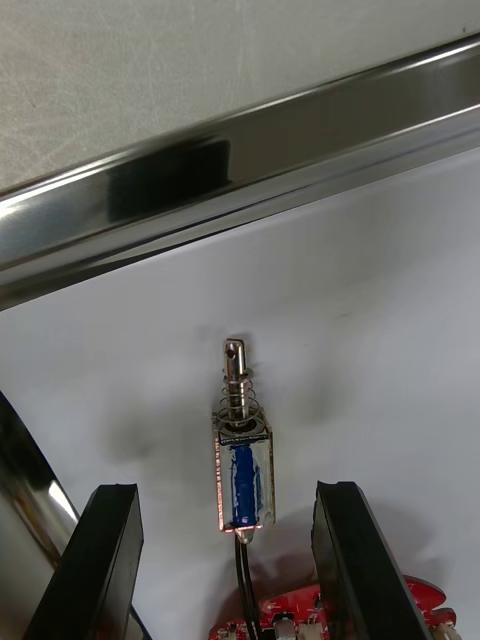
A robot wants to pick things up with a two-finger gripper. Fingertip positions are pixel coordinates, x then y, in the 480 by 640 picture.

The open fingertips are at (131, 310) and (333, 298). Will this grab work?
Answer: No

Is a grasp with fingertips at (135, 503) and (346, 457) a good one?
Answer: Yes

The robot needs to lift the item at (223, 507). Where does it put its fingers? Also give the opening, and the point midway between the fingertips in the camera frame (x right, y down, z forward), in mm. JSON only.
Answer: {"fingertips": [[169, 438], [304, 416]], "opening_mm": 39, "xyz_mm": [2, 33, 111]}

